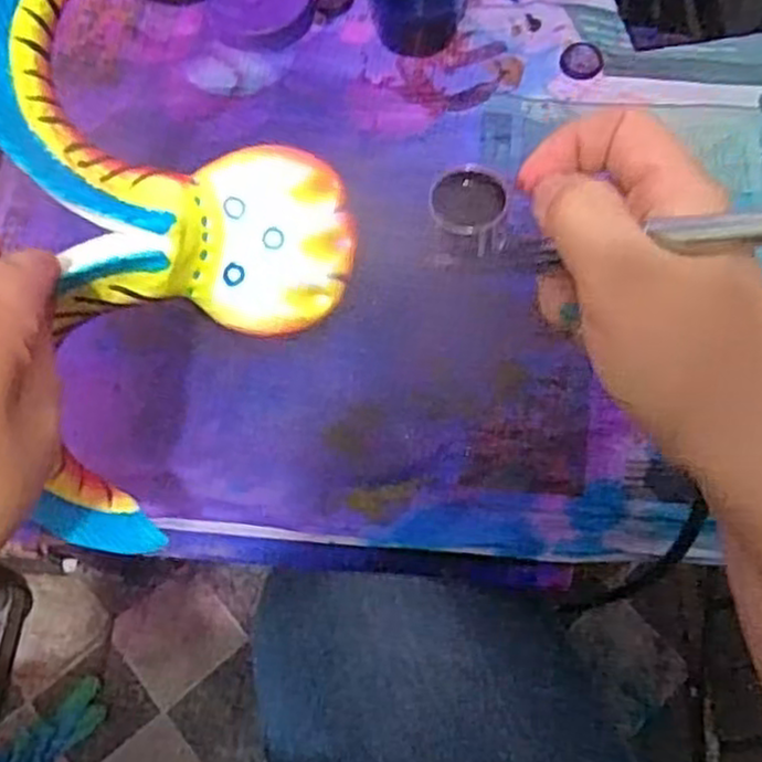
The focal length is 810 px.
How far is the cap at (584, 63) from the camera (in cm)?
49.1
